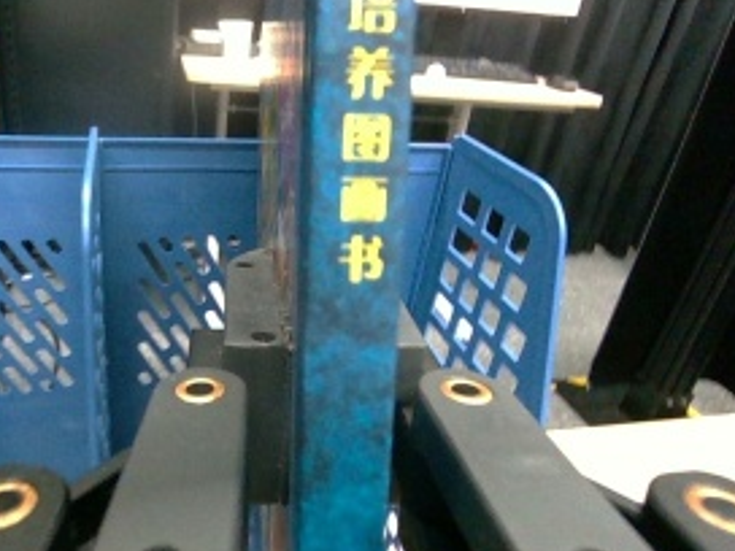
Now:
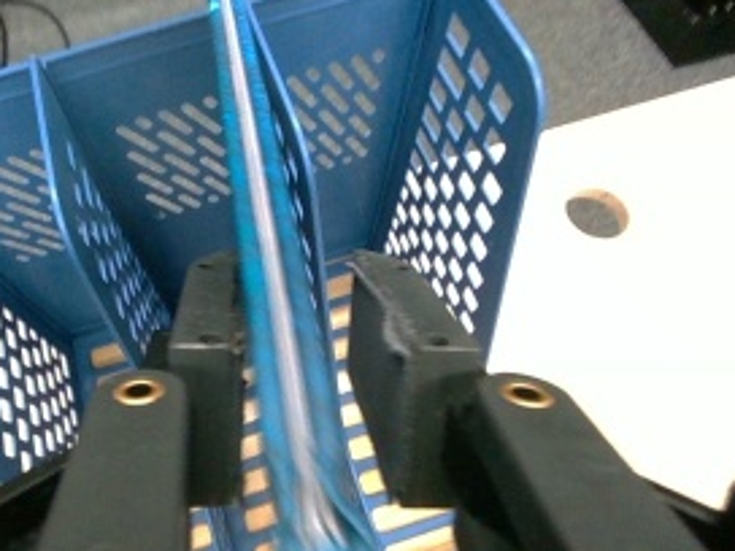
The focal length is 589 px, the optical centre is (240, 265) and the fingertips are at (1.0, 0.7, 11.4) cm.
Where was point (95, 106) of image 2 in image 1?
[129, 208]
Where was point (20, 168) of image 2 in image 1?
[28, 258]
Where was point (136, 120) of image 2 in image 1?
[160, 238]
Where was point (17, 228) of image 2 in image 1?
out of view
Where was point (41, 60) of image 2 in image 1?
[100, 138]
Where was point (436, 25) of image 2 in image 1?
[447, 209]
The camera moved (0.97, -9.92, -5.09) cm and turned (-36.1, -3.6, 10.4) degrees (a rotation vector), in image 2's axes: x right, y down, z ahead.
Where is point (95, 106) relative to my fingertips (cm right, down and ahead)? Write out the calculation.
Same point in image 1: (129, 208)
Lens distortion: small
With the camera's turn undone = (129, 208) rotated by (36.1, 3.6, -10.4) degrees = (87, -223)
Parallax in y = -223 - 106 = -329 px
Pixels from centre = -223 - 265 = -488 px
Depth = (focal length × move down - pixels from centre × move ahead) / parallax = (589 × (-9.92) - (-488) × (-5.09)) / (-329) = (-5842.88 - 2483.92) / (-329) = -8326.8 / (-329) = 25.3 cm
Right of the camera = (x - centre x) × depth / focal length = (95 - 240) × 25.3 / 589 = -6.2 cm
Down from the camera = (y - centre y) × depth / focal length = (106 - 265) × 25.3 / 589 = -6.8 cm
From the fingertips = (right, down, depth) - fingertips = (-6.2, -6.8, 25.3) - (1.0, 0.7, 11.4) = (-7.2, -7.5, 13.9) cm
If I closed now, would that point be between the fingertips? no
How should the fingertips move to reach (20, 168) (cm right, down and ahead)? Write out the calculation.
Same point in image 1: (28, 258)
Lens distortion: small
With the camera's turn undone = (28, 258) rotated by (36.1, 3.6, -10.4) degrees = (-7, -118)
Parallax in y = -118 - 168 = -286 px
Pixels from centre = -118 - 265 = -383 px
Depth = (focal length × move down - pixels from centre × move ahead) / parallax = (589 × (-9.92) - (-383) × (-5.09)) / (-286) = (-5842.88 - 1949.47) / (-286) = -7792.35 / (-286) = 27.2 cm
Right of the camera = (x - centre x) × depth / focal length = (20 - 240) × 27.2 / 589 = -10.2 cm
Down from the camera = (y - centre y) × depth / focal length = (168 - 265) × 27.2 / 589 = -4.5 cm
From the fingertips = (right, down, depth) - fingertips = (-10.2, -4.5, 27.2) - (1.0, 0.7, 11.4) = (-11.2, -5.2, 15.8) cm
If I closed now, would that point be between the fingertips? no
